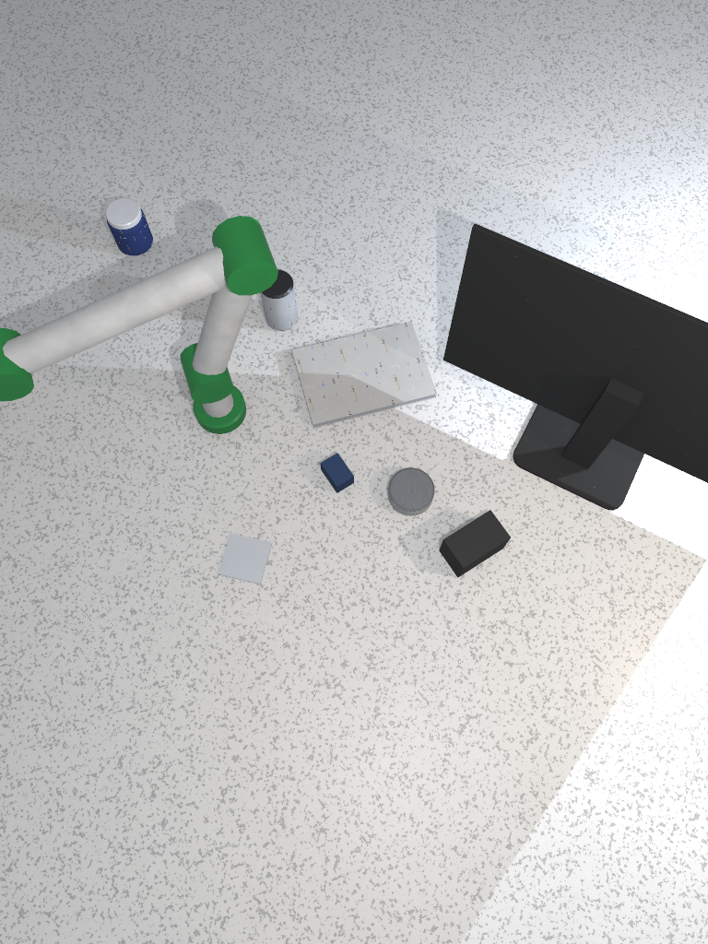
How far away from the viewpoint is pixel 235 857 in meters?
1.19

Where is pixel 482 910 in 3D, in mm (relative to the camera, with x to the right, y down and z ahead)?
(199, 677, 1163)

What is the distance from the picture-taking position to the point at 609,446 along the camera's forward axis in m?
1.43

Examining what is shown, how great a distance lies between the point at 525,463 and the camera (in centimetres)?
142.0

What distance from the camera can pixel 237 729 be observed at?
125.9cm

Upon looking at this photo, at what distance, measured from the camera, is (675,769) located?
1236 mm

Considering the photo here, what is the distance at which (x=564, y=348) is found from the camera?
117.9 cm

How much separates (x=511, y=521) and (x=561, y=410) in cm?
22.1

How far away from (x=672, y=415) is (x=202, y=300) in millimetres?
936

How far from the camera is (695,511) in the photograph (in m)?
1.40

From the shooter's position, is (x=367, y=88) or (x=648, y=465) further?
(x=367, y=88)

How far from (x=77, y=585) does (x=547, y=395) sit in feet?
2.94

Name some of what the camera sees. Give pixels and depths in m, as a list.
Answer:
- can (280,302): 1.440 m

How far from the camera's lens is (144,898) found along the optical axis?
117.0 cm

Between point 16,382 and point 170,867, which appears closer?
point 16,382

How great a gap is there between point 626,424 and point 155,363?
900mm

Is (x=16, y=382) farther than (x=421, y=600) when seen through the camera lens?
No

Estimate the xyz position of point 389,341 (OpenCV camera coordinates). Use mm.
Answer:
(71, -261, 1508)
